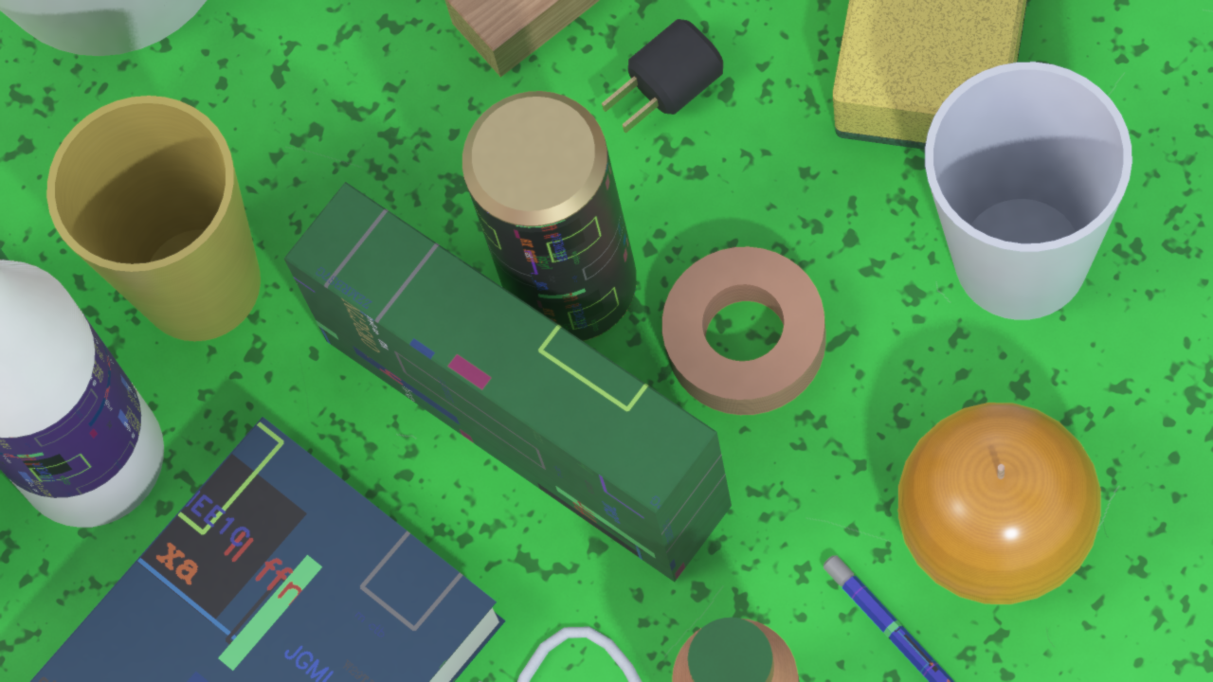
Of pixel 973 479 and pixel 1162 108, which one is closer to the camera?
pixel 973 479

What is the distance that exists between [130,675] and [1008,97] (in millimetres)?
397

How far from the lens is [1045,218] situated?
51.30 inches

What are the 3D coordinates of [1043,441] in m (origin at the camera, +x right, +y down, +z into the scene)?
(0.161, 0.037, 1.209)

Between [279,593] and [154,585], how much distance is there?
0.159 ft

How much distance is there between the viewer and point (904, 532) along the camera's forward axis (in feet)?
4.03

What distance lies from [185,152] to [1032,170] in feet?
1.08

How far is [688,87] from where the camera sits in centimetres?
132.1

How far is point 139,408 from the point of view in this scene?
127.1cm

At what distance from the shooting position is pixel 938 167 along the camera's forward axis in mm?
1226

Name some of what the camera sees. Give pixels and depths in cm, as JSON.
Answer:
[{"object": "plug", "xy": [670, 70], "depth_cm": 131.8}, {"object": "box", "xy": [512, 381], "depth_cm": 120.5}]

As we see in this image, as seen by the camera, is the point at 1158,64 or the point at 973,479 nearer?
the point at 973,479

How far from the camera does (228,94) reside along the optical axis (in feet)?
4.46

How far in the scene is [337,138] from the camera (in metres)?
1.35

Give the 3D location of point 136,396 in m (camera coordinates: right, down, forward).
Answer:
(-0.181, 0.021, 1.272)

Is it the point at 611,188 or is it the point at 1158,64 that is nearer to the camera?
the point at 611,188

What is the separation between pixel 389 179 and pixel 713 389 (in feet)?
0.55

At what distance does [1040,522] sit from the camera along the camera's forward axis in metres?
1.20
